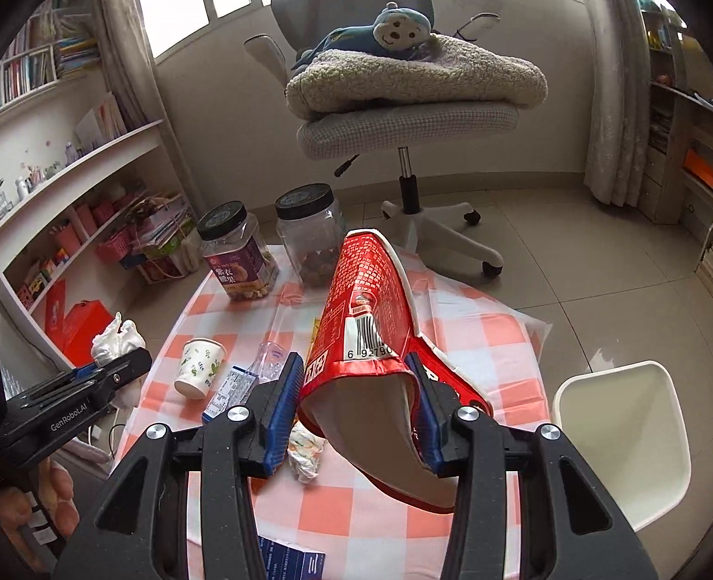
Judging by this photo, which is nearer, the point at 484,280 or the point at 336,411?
the point at 336,411

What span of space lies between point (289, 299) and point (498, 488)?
46.8 centimetres

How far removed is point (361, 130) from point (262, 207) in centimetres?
108.5

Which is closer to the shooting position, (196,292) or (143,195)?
(196,292)

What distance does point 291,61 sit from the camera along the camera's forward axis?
0.59 meters

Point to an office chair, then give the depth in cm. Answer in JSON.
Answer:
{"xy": [406, 122], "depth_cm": 42.2}

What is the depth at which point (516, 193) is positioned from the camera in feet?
3.80

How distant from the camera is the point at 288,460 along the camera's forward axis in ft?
0.93

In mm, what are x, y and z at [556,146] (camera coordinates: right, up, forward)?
(986, 708, 1010)

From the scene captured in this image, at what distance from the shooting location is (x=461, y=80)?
0.38 metres

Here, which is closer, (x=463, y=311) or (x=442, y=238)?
(x=463, y=311)

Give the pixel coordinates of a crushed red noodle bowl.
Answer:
(369, 302)

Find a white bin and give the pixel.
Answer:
(632, 432)

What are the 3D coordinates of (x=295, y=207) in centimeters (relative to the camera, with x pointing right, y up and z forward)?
(-8.9, 12.1, 39.9)

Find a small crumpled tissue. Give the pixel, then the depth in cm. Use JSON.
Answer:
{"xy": [305, 452], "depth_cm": 26.7}

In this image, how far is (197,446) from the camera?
0.07m

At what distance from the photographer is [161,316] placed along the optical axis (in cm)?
103.5

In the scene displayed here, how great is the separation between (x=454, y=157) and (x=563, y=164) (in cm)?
61.6

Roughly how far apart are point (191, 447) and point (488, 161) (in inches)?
56.38

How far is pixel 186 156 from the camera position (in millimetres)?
1165

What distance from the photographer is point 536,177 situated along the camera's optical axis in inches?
44.54
